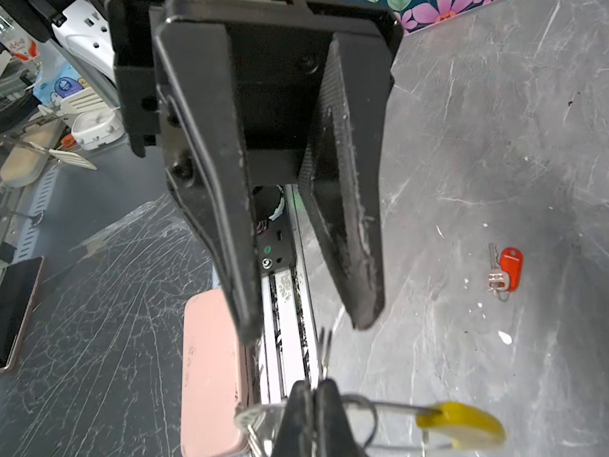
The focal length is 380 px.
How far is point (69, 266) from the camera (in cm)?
59.5
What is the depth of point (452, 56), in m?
0.62
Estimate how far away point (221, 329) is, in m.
0.43
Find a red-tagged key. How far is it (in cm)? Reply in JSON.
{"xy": [510, 257], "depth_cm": 41.5}
